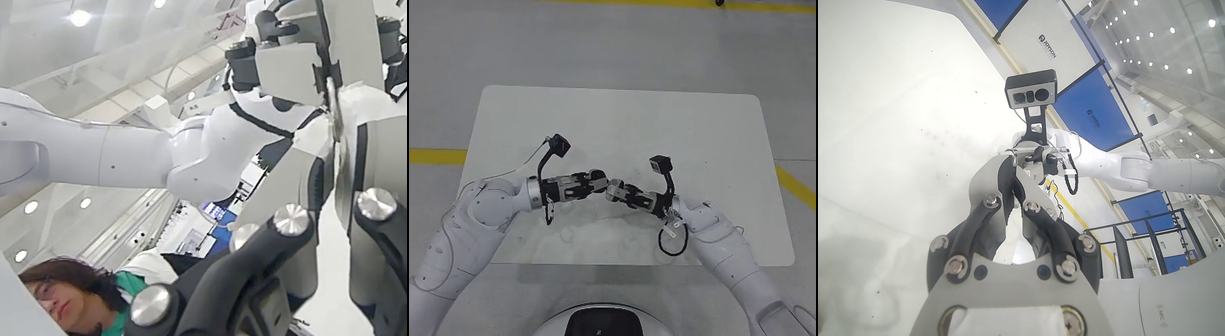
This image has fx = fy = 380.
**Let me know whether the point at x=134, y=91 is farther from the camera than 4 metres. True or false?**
True.

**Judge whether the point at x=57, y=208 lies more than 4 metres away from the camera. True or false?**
True.

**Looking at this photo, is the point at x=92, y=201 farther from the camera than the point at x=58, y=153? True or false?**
True.

